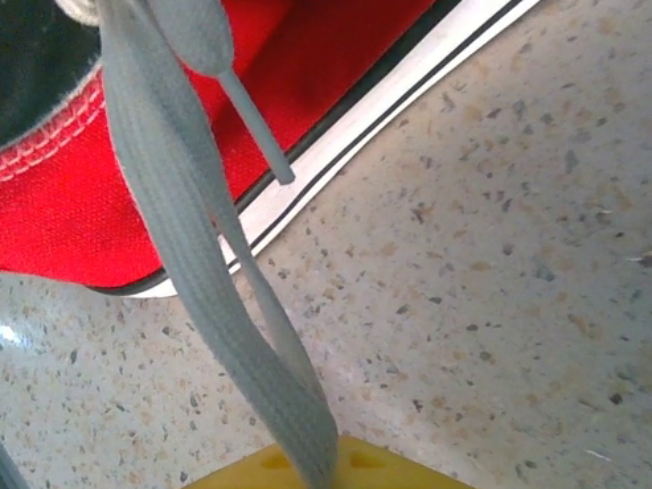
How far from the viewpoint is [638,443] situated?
0.318 ft

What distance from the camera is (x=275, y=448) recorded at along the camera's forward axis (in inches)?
3.22

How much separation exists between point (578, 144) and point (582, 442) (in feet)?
0.194

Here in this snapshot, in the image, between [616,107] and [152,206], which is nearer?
[152,206]

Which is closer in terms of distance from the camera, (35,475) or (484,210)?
(484,210)

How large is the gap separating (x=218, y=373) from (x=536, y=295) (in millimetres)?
89

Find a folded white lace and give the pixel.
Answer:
(204,259)

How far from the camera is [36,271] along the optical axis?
0.116 metres

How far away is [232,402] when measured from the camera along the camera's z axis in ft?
0.478

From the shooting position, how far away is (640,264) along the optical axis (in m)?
0.097

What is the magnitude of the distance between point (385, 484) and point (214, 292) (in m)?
0.036

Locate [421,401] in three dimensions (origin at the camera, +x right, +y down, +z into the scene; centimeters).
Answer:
(2.2, 3.6, 11.8)

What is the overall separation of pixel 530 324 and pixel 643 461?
0.032 metres

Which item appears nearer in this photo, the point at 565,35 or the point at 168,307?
the point at 565,35

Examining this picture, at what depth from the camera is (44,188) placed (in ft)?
0.328

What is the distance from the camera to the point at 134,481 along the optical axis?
166 millimetres

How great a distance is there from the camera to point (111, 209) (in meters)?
0.106

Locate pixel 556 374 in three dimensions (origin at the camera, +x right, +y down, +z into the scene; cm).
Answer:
(4.7, 2.6, 10.4)
